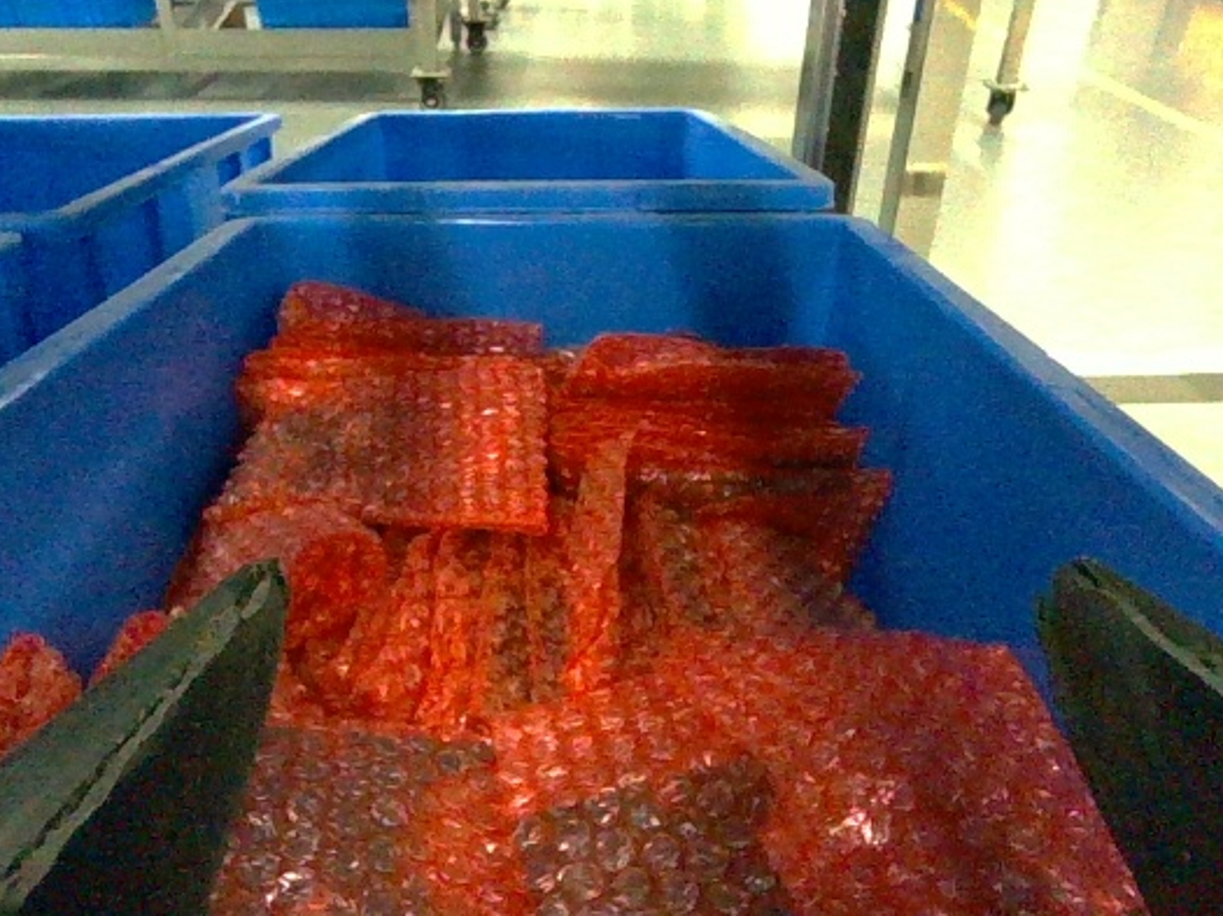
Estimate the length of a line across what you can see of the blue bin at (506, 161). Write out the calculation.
Actual span ~ 34.7 cm
Opposite edges: (268, 164), (790, 159)
Span in pixels = sqrt((790 - 268)**2 + (164 - 159)**2) = 522 px
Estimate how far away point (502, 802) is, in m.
0.240
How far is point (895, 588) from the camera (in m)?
0.405
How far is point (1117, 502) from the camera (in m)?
0.247
